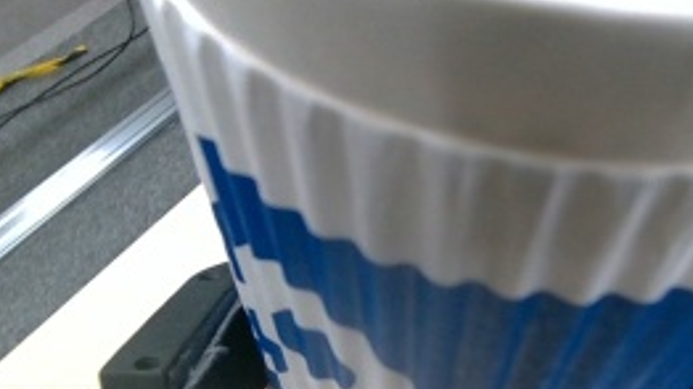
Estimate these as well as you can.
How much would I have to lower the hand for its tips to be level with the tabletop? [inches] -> around 13.9 inches
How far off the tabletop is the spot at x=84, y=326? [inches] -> around 0.0 inches
